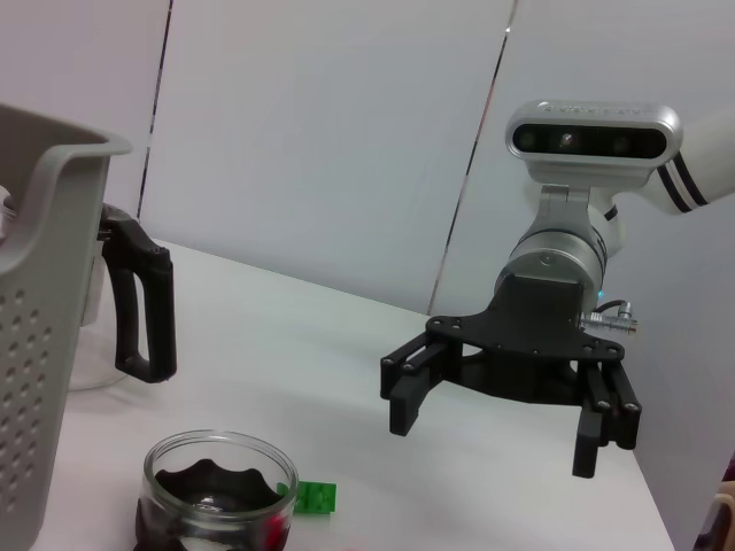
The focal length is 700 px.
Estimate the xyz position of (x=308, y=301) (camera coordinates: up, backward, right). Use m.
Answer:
(-0.024, -0.800, -0.059)

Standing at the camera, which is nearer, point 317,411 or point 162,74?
point 317,411

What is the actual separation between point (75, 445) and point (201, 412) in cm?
9.4

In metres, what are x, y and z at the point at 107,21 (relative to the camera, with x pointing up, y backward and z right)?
(0.294, -0.800, -0.286)

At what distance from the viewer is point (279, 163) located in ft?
2.865

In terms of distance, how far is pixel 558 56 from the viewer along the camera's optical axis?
799 millimetres

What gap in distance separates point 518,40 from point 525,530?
1.856 feet

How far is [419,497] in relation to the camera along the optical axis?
0.451 m

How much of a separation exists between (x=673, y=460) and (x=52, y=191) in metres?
0.814

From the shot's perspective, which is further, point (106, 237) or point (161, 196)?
point (161, 196)

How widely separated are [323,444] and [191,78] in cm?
55.6

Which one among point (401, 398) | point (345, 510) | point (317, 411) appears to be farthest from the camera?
point (317, 411)

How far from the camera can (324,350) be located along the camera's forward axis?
0.659 m

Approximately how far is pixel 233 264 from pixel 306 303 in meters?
0.134

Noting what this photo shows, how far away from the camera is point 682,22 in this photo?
0.771m

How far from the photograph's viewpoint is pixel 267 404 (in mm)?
523

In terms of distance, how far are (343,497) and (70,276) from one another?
229mm

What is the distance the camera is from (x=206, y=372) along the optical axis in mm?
553

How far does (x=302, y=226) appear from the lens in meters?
0.886

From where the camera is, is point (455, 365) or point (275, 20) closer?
point (455, 365)

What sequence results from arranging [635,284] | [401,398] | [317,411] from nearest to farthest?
1. [401,398]
2. [317,411]
3. [635,284]

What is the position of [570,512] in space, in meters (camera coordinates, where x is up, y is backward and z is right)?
(-0.158, -0.478, 0.142)

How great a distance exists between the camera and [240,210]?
894 mm
